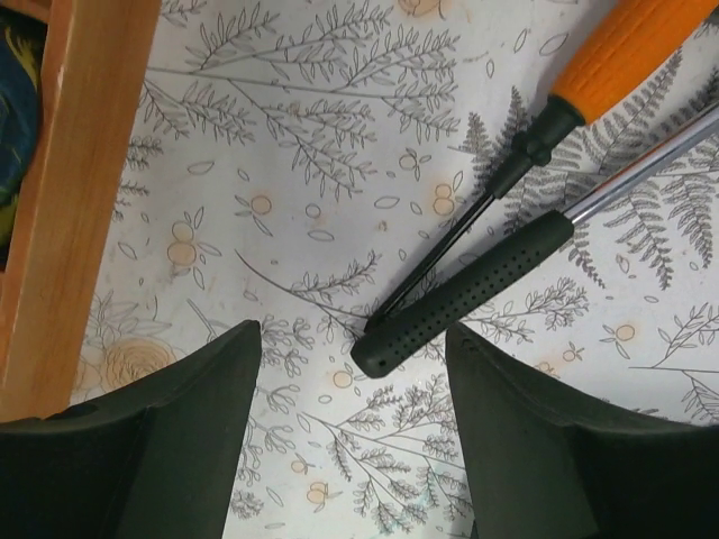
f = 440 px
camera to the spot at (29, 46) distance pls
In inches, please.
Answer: 5 inches
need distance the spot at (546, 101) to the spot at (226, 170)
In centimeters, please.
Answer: 13 centimeters
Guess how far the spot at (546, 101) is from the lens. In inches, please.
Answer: 7 inches
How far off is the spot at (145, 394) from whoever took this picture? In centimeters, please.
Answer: 8 centimeters
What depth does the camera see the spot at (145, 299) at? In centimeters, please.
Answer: 20 centimeters
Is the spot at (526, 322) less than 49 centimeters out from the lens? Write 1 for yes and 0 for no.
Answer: 1
